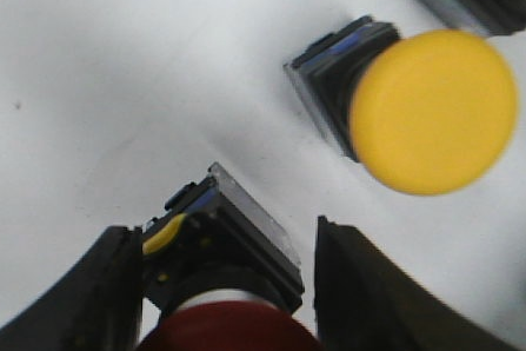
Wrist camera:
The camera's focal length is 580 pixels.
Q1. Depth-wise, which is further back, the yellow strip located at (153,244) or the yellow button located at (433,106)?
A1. yellow strip

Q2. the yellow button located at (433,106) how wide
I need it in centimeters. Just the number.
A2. 3.8

